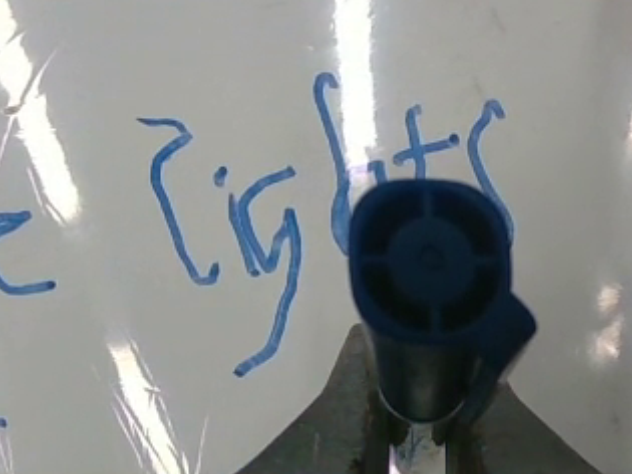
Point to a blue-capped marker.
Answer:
(430,274)

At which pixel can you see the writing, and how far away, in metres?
(241, 240), 0.211 metres

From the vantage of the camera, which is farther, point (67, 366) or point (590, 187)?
point (67, 366)

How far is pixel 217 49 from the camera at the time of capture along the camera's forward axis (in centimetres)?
20.8

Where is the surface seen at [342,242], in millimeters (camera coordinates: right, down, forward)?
(7, 1, 207)

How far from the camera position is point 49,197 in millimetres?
217

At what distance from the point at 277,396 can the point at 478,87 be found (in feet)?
0.317

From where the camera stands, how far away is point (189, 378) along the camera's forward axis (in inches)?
8.48

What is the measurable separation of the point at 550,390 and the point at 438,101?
0.081m

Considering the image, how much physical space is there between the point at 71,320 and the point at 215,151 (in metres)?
0.059

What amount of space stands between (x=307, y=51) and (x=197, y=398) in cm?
9.6

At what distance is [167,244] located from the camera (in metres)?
0.214

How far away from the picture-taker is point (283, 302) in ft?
0.690

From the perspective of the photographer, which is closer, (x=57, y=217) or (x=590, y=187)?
(x=590, y=187)

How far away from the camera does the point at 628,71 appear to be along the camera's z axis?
192 millimetres

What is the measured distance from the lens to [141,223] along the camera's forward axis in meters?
0.215

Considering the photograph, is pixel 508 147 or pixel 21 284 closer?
pixel 508 147

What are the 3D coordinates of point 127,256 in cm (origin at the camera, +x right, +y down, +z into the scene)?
(-4.9, 0.5, 21.6)

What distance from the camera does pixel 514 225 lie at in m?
0.200
